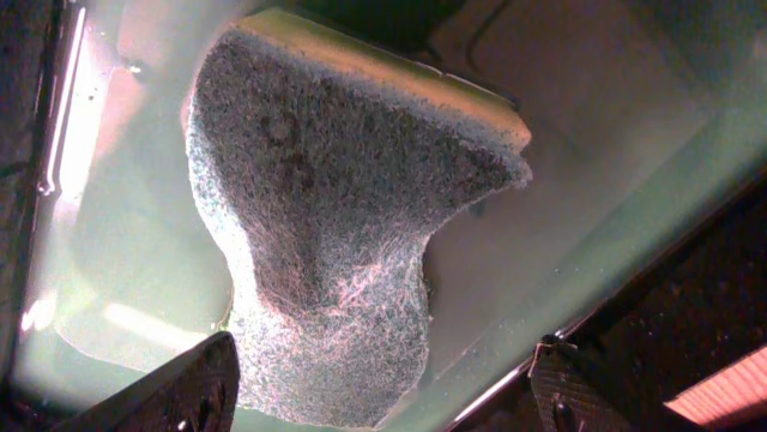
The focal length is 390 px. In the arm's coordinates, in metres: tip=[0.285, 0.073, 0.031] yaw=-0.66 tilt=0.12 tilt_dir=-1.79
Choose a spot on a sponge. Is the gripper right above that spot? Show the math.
Sponge: at (348, 144)
Spot straight below the gripper: (380, 311)
Offset right in the picture ≈ -0.006 m
Offset up in the picture ≈ 0.052 m
Picture right, in the arm's axes = (cos(yaw), sin(yaw)) = (cos(-0.66), sin(-0.66)) = (0.790, -0.613)
Picture up, in the arm's axes = (-sin(yaw), cos(yaw)) = (0.613, 0.790)
Move = offset right · picture right + offset up · picture up = -0.006 · (0.790, -0.613) + 0.052 · (0.613, 0.790) = (0.027, 0.045) m
Goal = tip + move = (0.285, 0.073) + (0.027, 0.045) = (0.312, 0.118) m
Length of the move = √(0.027² + 0.045²) = 0.052 m
Lined up (within 0.02 m)? 0.052 ≥ 0.02, so no
